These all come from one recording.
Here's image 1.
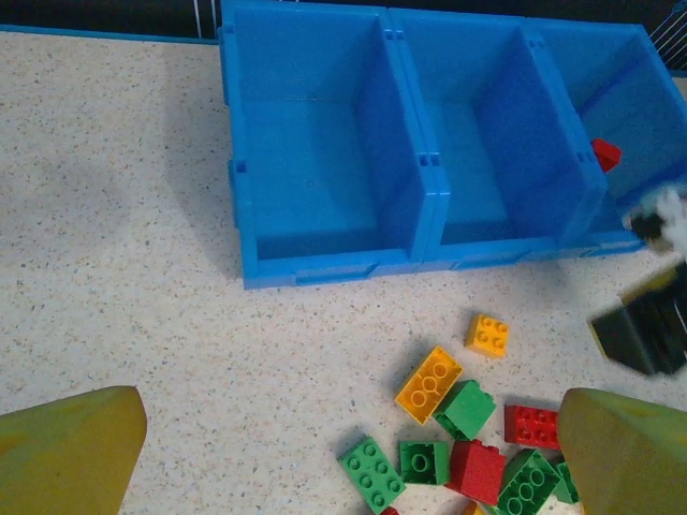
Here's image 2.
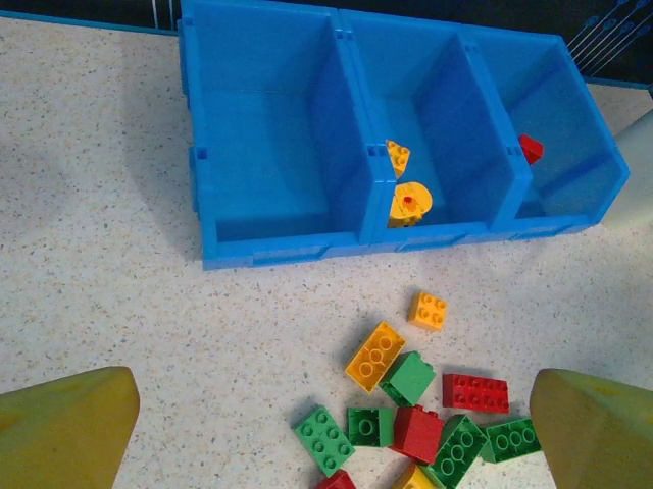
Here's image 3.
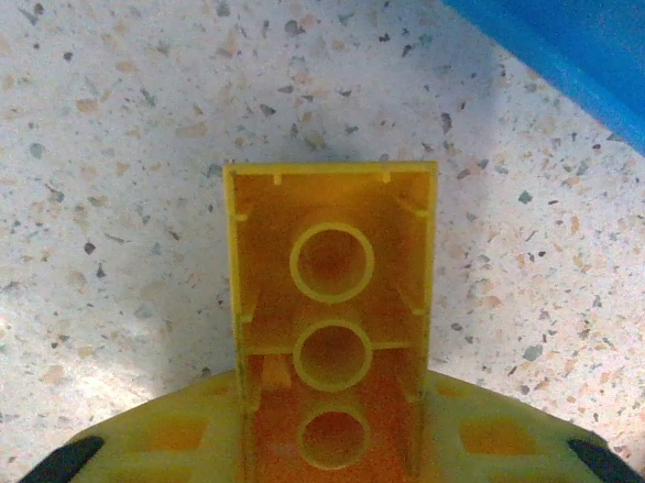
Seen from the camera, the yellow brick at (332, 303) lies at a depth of 7 centimeters.
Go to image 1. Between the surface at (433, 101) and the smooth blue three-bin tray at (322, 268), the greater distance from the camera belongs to the surface at (433, 101).
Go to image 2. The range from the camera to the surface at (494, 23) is 57 centimeters.
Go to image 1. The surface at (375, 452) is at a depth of 33 centimeters.
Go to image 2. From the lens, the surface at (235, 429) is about 34 centimeters away.
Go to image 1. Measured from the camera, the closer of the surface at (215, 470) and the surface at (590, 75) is the surface at (215, 470).
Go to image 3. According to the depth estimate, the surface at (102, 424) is 7 centimeters from the camera.
